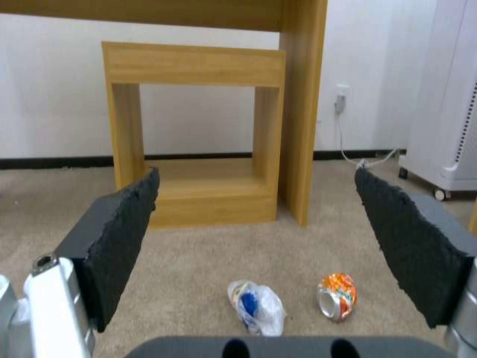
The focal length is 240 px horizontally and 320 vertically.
i need the depth for the can at (337, 290)
I need it in centimetres. Tell me briefly. -> Somewhere near 57.3cm.
Is the can at (337, 290)'s width under 20cm? -> yes
